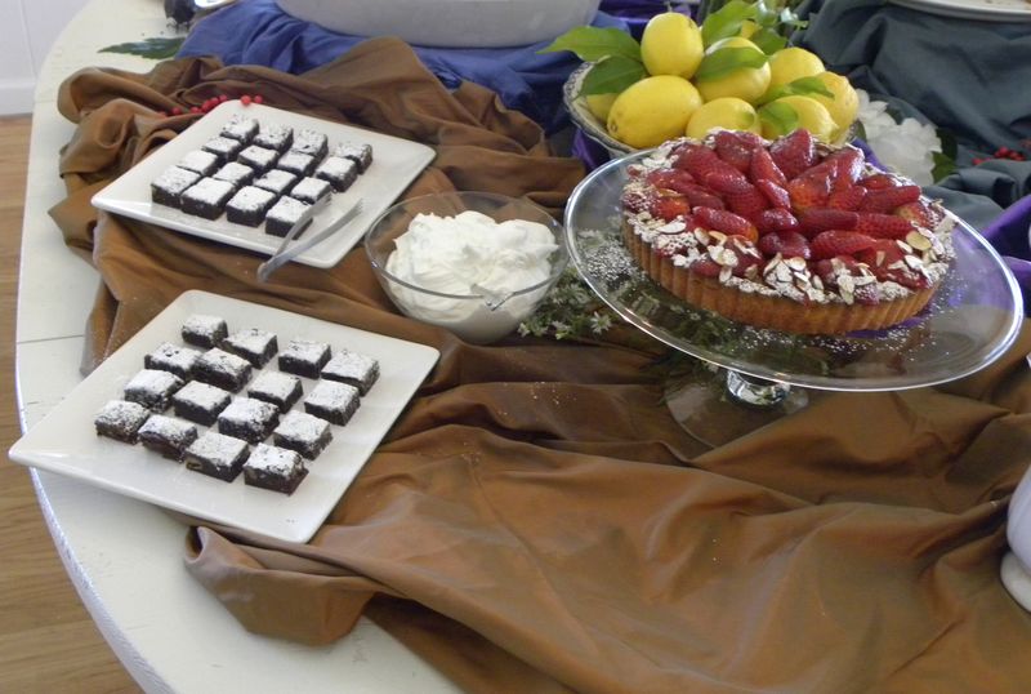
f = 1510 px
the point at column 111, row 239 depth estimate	128.5 cm
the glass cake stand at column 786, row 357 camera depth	108.1 cm
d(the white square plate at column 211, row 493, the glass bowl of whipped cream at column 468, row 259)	29.8 cm
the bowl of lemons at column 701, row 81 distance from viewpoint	136.4 cm
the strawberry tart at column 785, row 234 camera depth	111.8 cm
